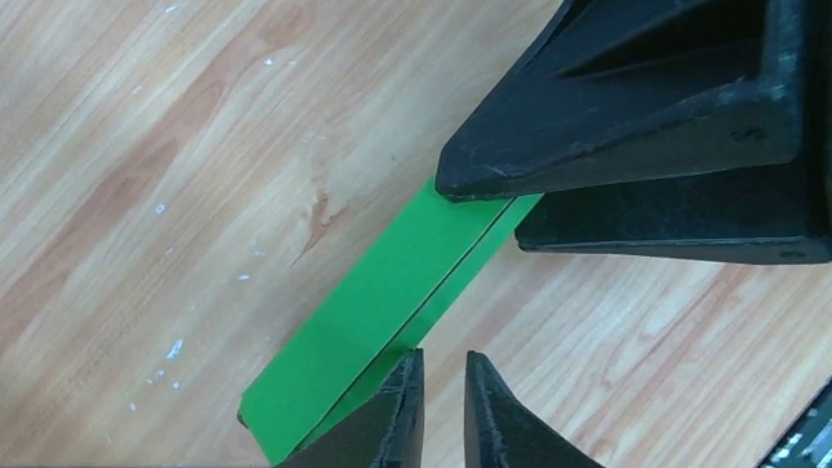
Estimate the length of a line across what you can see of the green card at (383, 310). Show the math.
Physical size ≈ 2.4 cm
Edges: (345, 277), (419, 342)
Size in the image = √((419 - 345)² + (342 - 277)²) = 98 px
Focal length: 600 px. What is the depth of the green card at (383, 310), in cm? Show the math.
Depth = focal length × physical size / size in the image = 600 × 2.4 / 98 = 14.7 cm
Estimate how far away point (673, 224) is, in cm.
15.6
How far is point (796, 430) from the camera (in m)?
0.251
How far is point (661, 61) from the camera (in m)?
0.111
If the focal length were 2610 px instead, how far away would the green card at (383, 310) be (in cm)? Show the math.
Depth = focal length × physical size / size in the image = 2610 × 2.4 / 98 = 63.9 cm
